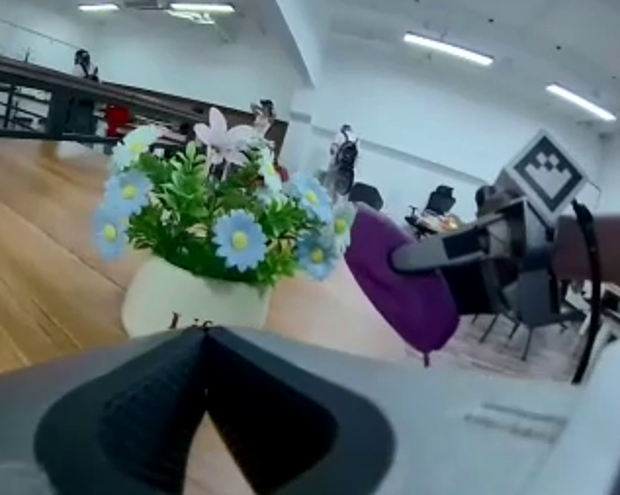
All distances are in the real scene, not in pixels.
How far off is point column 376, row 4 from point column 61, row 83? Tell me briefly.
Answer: approx 4510 millimeters
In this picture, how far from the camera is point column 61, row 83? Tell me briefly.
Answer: Depth: 619 millimeters.
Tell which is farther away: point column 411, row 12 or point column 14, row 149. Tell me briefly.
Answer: Farther: point column 411, row 12
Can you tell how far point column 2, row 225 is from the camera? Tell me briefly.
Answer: Its depth is about 225 millimeters.
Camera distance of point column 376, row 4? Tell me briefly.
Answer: I'd estimate 3538 millimeters.
